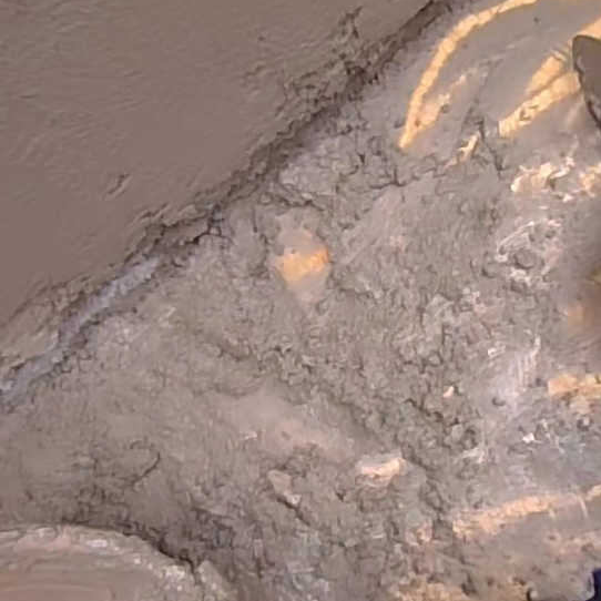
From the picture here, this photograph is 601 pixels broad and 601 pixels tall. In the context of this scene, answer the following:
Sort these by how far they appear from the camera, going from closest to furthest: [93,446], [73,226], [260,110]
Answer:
1. [73,226]
2. [260,110]
3. [93,446]

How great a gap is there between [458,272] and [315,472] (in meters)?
0.227

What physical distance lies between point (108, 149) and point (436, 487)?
0.385 m

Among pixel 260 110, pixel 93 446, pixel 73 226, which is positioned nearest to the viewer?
pixel 73 226

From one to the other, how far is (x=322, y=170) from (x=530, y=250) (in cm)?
21.2

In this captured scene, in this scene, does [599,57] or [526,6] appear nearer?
[599,57]

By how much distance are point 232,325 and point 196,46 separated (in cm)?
24.7

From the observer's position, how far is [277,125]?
1.916ft

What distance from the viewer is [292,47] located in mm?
517

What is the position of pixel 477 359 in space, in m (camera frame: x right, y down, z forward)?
(0.164, 0.055, 0.606)

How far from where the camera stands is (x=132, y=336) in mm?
643

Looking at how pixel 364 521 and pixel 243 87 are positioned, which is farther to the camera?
pixel 364 521

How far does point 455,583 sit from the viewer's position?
0.564 metres

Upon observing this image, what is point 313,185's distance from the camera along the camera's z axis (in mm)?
646

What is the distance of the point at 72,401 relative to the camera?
24.75 inches

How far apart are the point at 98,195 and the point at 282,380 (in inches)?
9.26

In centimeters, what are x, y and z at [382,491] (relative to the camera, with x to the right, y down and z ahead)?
(7.3, 17.1, 58.7)

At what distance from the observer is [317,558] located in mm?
582

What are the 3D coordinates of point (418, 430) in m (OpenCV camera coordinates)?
(0.108, 0.119, 0.597)

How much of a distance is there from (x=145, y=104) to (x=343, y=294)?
27.0 centimetres

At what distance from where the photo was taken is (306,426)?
0.622 m

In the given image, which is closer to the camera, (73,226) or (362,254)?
(73,226)

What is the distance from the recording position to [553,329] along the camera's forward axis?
0.607 m
